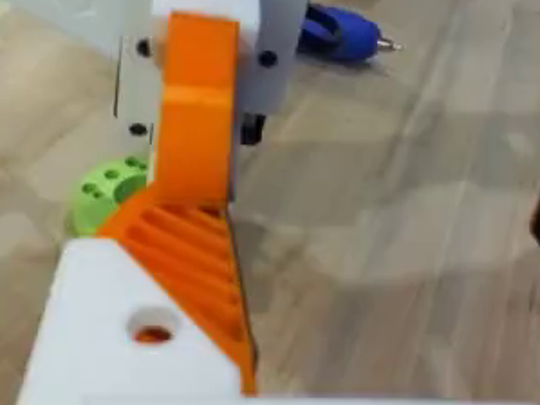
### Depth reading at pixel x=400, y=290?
About 39.8 cm

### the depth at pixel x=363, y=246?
About 42.4 cm

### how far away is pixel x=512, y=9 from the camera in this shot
About 75.6 cm

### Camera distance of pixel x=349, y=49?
About 59.2 cm

